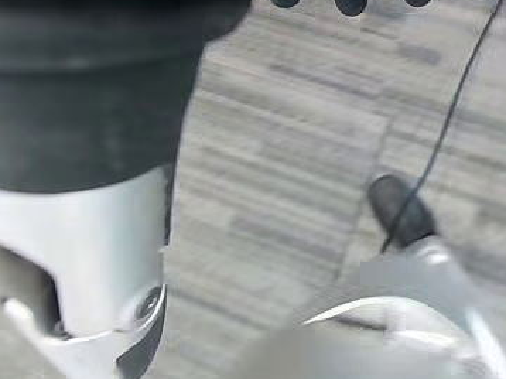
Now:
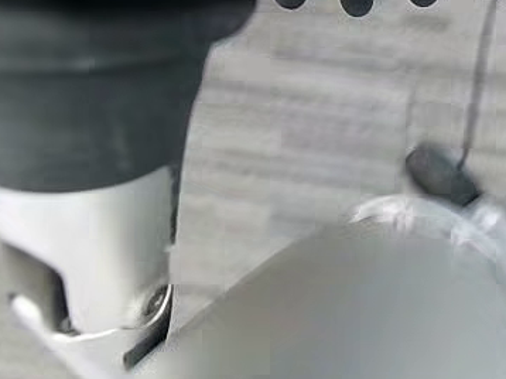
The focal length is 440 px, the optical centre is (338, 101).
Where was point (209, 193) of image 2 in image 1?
[182, 189]
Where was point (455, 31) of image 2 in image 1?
[444, 67]
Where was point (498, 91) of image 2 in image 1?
[474, 132]
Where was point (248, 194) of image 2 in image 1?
[218, 193]
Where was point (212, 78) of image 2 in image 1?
[205, 81]
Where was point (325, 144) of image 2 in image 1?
[297, 158]
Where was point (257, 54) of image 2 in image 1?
[250, 63]
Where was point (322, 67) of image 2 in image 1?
[307, 84]
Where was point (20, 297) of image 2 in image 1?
on the gripper
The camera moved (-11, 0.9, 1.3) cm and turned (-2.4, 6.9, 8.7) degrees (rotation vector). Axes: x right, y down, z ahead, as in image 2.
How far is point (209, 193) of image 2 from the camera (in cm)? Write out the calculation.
Same point in image 1: (182, 189)
Lens distortion: small
Corrected for the turn = (182, 189) rotated by (2.4, -6.9, -8.7) degrees = (136, 201)
Shift in x = 136 − 209 = -73 px
Pixels from centre = 136 − 338 = -202 px
Depth = (focal length × move right − pixels from centre × move ahead) ÷ shift = (440 × (-11) − (-202) × 1.3) ÷ (-73) = (-4840 − (-262.6)) ÷ (-73) = -4577.4 ÷ (-73) = 62.7 cm
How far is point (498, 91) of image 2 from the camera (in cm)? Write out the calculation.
Same point in image 1: (474, 132)
Lens distortion: small
Corrected for the turn = (474, 132) rotated by (2.4, -6.9, -8.7) degrees = (419, 97)
Shift in x = 419 − 498 = -79 px
Pixels from centre = 419 − 338 = 81 px
Depth = (focal length × move right − pixels from centre × move ahead) ÷ shift = (440 × (-11) − 81 × 1.3) ÷ (-79) = (-4840 − 105.3) ÷ (-79) = -4945.3 ÷ (-79) = 62.6 cm
